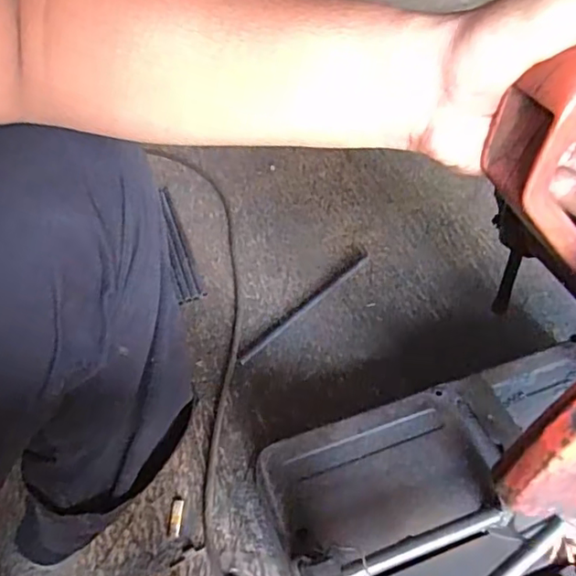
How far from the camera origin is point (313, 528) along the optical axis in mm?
550

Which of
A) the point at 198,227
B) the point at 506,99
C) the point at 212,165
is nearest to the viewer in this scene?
the point at 506,99

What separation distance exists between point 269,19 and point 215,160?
84.6 centimetres

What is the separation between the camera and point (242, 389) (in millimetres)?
737

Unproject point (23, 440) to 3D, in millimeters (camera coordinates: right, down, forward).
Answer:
(-185, 107, 390)

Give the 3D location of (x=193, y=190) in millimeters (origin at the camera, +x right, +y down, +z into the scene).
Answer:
(-172, -177, 1011)

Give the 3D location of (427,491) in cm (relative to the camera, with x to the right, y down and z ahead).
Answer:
(14.2, 20.7, 56.6)

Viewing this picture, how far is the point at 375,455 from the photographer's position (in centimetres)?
59.5

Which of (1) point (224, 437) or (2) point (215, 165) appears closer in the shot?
(1) point (224, 437)

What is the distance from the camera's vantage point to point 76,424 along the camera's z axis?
46.3cm

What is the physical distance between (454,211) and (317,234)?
0.24 metres

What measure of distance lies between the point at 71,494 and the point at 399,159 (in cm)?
77.0

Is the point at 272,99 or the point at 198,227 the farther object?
the point at 198,227

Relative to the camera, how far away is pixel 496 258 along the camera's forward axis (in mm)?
869

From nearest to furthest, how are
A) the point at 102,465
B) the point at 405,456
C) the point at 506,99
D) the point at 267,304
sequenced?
the point at 506,99 → the point at 102,465 → the point at 405,456 → the point at 267,304

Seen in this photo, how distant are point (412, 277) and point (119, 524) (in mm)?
524

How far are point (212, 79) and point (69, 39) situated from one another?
0.249ft

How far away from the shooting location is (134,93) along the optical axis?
286 millimetres

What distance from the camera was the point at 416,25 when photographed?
23.8cm

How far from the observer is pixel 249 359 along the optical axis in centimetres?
76.1

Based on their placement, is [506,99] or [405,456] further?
[405,456]

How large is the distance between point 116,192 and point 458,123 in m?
0.23

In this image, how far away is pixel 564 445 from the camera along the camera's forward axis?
0.24 metres
